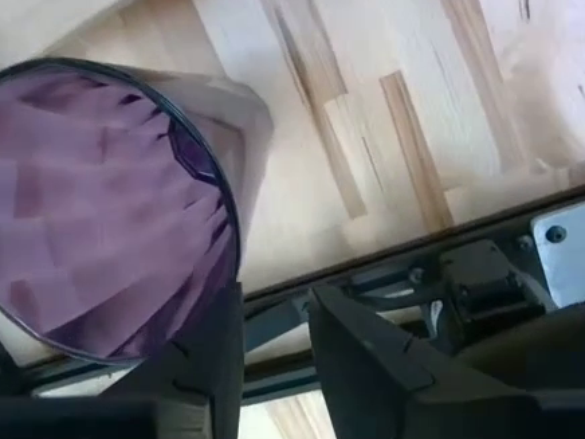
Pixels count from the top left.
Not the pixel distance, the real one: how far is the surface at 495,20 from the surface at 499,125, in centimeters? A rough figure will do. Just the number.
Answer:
5
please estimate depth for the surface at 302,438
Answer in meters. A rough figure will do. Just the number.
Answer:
0.33
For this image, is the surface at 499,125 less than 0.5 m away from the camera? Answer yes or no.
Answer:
Yes
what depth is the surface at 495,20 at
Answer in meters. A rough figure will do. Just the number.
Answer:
0.22
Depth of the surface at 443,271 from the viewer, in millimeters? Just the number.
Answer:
228
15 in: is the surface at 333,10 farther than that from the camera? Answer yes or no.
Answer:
No
